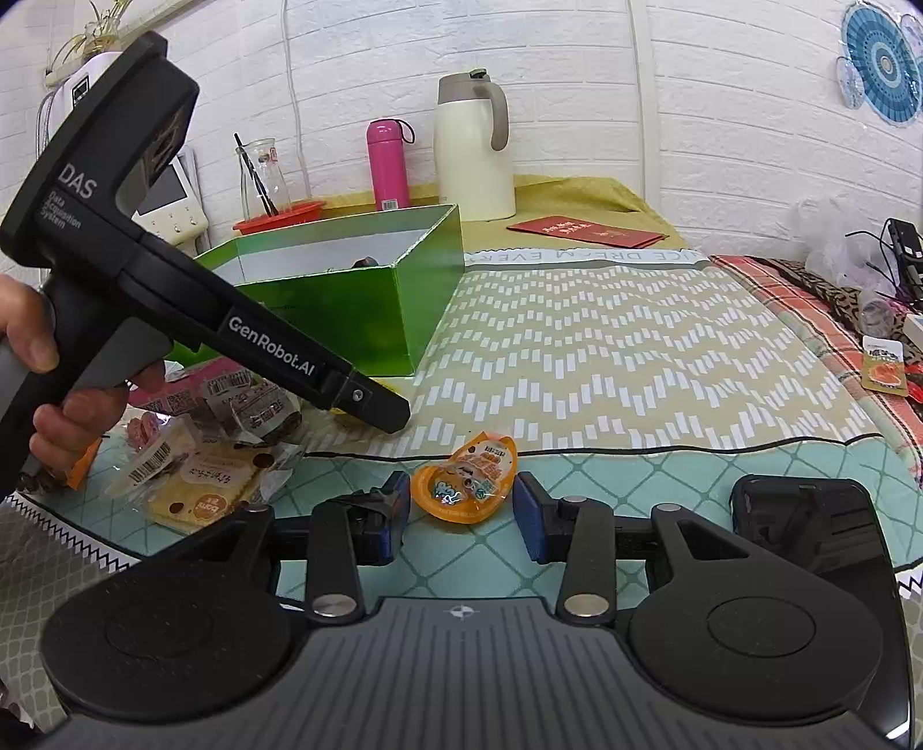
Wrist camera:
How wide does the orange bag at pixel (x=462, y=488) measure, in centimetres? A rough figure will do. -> To grasp the orange bag at pixel (x=462, y=488), the gripper must open about 3 cm.
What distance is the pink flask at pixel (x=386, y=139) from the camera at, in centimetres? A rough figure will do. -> The camera sees the pink flask at pixel (x=386, y=139) at a depth of 67 cm.
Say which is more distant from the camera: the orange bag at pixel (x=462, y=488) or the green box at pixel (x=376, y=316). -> Between the orange bag at pixel (x=462, y=488) and the green box at pixel (x=376, y=316), the object deeper in the scene is the green box.
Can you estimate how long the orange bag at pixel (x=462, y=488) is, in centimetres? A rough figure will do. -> Tip to tip, the orange bag at pixel (x=462, y=488) measures about 4 cm.
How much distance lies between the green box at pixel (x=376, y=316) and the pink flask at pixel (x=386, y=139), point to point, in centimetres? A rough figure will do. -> Going straight from the green box at pixel (x=376, y=316) to the pink flask at pixel (x=386, y=139) covers 58 cm.
